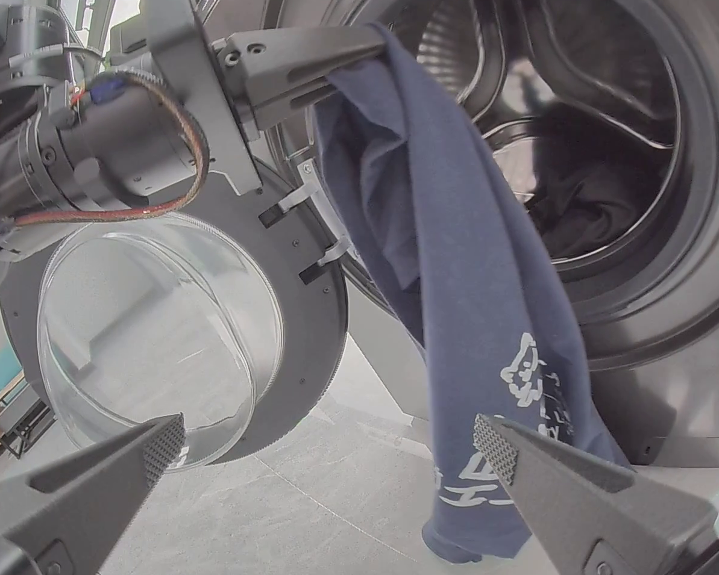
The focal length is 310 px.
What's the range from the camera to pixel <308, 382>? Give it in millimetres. 394 mm.
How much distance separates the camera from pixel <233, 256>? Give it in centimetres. 31 cm.
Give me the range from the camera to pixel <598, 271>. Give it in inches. 10 in.
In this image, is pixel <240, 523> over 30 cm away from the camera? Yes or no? Yes.
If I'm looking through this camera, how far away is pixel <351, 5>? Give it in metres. 0.18 m.
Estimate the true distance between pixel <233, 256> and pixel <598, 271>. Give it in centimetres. 36 cm.
